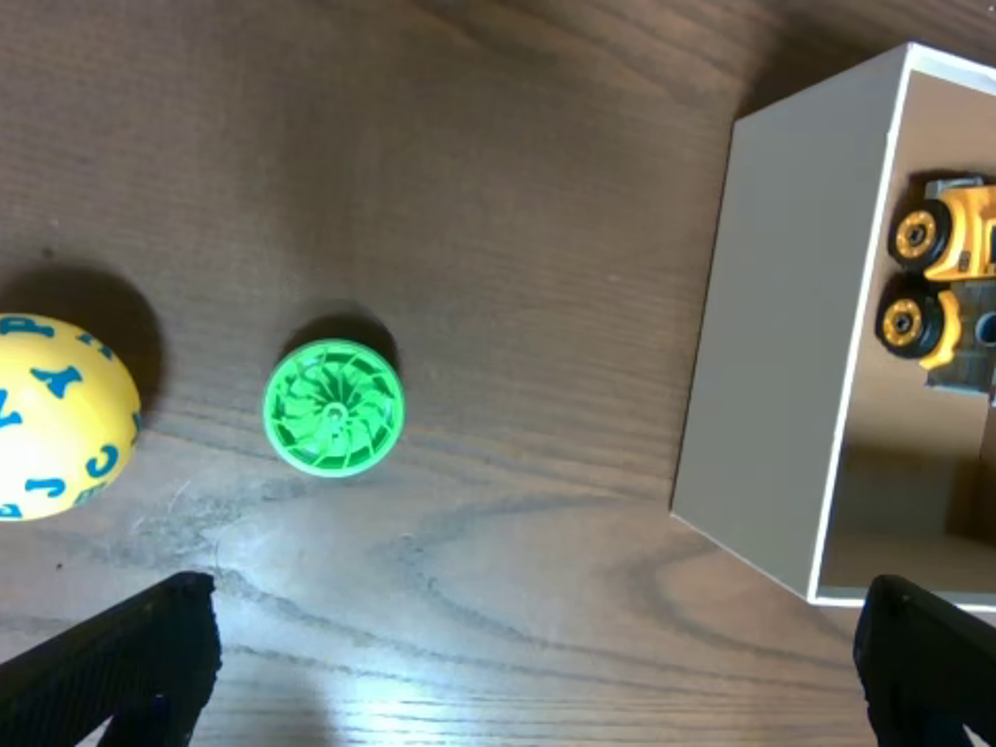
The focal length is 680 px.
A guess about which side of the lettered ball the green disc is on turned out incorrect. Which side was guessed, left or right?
Left.
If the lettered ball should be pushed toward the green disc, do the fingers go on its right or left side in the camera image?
Left.
